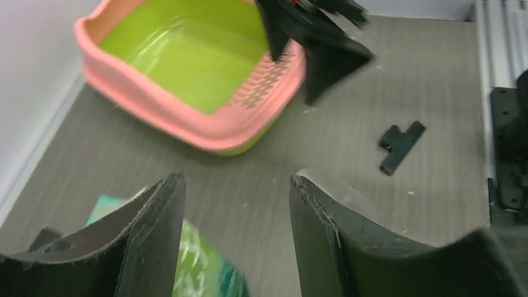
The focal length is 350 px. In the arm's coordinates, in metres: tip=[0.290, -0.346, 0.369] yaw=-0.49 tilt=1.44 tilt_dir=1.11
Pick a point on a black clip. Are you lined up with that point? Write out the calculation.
Black clip: pixel (398, 143)
Going straight down, the gripper lands at: (285, 296)
Error right in the picture ≈ 0.181 m
Error up in the picture ≈ 0.203 m
Picture right, in the arm's axes = (cos(yaw), sin(yaw)) = (cos(-0.49), sin(-0.49)) = (0.882, -0.471)
Picture up, in the arm's axes = (-sin(yaw), cos(yaw)) = (0.471, 0.882)
Move = error right × picture right + error up × picture up = 0.181 × (0.882, -0.471) + 0.203 × (0.471, 0.882) = (0.255, 0.094) m
Target = tip + move = (0.290, -0.346) + (0.255, 0.094) = (0.545, -0.252) m
Distance to move = √(0.255² + 0.094²) = 0.272 m
Lined up (within 0.02 m)? 0.272 ≥ 0.02, so no
